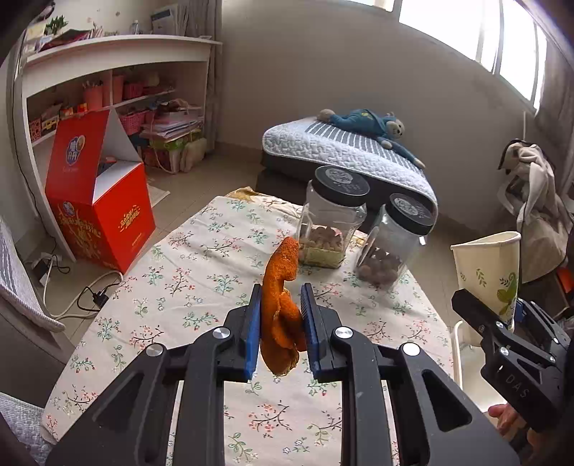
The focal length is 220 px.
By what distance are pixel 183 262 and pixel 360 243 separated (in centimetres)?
36.9

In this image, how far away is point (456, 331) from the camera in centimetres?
32.5

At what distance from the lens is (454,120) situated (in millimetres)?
783

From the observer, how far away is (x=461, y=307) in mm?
115

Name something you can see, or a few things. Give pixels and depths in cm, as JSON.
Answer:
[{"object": "floral tablecloth", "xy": [201, 283], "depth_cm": 34.1}, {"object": "curled orange peel", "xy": [279, 305], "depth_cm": 9.8}, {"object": "red box", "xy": [97, 212], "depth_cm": 42.4}]

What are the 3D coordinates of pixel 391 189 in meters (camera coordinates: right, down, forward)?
(0.306, -0.136, 0.560)

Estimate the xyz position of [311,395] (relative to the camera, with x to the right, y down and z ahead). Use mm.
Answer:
(39, 209, 236)

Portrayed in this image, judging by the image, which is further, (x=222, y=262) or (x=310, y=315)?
(x=222, y=262)

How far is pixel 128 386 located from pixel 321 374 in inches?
2.54

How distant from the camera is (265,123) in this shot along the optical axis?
3.787 feet

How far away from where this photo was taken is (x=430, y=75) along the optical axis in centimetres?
69.3

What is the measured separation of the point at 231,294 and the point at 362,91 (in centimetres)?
111.0

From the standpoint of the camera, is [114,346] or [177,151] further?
[177,151]

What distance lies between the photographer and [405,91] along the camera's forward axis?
31.77 inches

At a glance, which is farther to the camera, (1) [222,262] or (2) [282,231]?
(2) [282,231]

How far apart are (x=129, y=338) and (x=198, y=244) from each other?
219mm

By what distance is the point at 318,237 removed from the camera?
36.5cm

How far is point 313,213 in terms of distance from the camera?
338mm
